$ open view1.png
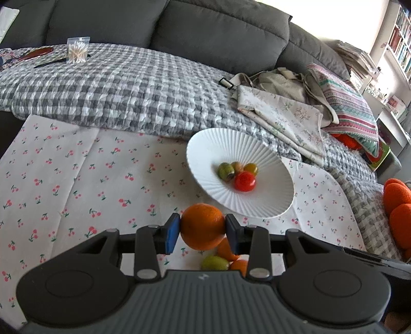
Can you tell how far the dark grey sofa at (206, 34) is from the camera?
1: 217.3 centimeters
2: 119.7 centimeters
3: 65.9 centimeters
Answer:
3
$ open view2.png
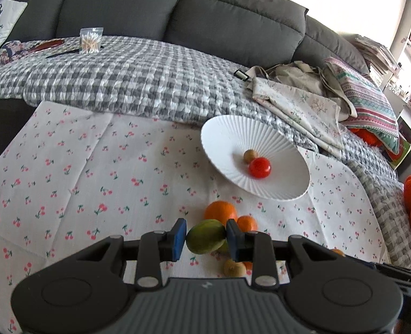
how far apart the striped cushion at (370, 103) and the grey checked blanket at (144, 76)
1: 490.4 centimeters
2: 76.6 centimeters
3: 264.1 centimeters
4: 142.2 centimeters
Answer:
2
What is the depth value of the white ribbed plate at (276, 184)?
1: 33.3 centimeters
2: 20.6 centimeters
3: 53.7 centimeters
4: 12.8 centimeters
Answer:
1
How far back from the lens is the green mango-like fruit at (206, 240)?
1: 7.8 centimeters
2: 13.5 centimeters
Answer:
2
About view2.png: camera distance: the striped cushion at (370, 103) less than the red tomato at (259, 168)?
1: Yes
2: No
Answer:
2
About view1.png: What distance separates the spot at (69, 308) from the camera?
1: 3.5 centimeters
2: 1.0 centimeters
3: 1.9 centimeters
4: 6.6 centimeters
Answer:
1
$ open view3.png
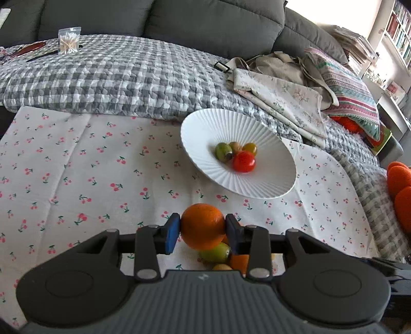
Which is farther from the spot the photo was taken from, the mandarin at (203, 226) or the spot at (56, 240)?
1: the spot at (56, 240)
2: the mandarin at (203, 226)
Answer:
1
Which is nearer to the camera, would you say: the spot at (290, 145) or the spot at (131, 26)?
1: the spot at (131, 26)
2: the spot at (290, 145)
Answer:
2
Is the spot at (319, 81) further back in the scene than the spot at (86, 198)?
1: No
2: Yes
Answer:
2
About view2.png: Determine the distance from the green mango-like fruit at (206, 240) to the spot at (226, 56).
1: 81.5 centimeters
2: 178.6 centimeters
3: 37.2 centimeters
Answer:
1
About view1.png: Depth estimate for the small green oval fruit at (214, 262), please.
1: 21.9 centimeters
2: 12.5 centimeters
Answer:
1
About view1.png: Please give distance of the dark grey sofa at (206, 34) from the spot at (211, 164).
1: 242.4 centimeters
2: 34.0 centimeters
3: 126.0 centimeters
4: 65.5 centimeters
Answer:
4
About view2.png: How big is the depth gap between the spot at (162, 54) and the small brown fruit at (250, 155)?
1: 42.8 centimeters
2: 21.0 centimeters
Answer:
2
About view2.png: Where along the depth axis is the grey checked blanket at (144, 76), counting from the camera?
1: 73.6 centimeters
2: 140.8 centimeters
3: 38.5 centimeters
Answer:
3
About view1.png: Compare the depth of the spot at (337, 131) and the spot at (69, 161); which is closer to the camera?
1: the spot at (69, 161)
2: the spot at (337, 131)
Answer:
1
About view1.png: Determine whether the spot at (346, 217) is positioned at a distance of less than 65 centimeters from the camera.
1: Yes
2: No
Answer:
1
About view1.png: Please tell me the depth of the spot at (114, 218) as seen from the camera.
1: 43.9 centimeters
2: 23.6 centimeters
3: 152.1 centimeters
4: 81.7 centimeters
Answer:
2
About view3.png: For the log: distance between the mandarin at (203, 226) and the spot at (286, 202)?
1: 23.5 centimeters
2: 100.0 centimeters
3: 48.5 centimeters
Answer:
1
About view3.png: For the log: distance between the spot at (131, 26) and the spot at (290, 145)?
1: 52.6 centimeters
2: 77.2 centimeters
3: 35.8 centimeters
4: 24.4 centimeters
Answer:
2
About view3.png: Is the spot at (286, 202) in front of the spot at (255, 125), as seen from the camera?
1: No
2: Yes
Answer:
2
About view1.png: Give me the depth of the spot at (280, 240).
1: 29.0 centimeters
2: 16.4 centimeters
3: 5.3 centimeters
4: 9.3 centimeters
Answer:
4
